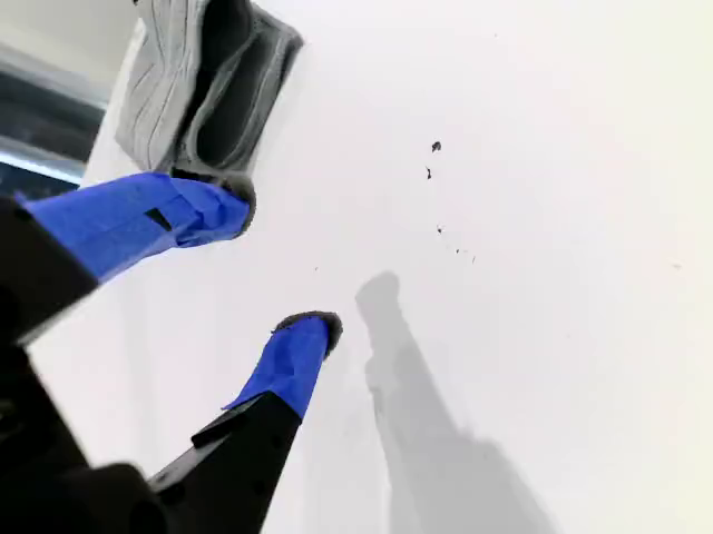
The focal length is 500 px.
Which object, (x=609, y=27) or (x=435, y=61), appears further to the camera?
(x=435, y=61)

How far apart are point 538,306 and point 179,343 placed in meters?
0.18

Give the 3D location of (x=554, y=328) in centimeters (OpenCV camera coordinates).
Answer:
(3.7, 1.2, 9.6)

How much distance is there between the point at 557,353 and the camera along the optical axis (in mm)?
94

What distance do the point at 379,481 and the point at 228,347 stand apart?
0.308 ft

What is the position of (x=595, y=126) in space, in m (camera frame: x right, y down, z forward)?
(0.046, -0.028, 0.100)

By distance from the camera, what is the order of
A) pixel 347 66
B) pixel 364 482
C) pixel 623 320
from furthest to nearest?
pixel 347 66, pixel 364 482, pixel 623 320

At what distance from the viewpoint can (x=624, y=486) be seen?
80 millimetres

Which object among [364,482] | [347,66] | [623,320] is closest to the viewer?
[623,320]

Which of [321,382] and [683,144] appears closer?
[683,144]

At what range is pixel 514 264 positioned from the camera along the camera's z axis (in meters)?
0.11

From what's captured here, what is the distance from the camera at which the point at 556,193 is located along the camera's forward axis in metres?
0.10

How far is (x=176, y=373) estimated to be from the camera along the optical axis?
227mm

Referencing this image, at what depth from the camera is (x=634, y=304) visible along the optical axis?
86 mm

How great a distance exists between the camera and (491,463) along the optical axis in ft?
0.33

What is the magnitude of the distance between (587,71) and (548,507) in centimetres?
8.6

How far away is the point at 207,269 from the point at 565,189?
168 millimetres

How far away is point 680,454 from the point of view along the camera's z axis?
2.98 inches

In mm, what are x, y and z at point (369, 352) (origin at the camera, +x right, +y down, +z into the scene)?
(2, 23, 133)

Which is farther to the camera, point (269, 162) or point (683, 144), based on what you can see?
point (269, 162)

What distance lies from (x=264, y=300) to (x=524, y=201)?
0.343 feet

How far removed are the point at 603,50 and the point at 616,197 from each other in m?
0.03

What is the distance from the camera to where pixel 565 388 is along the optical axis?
0.09 metres
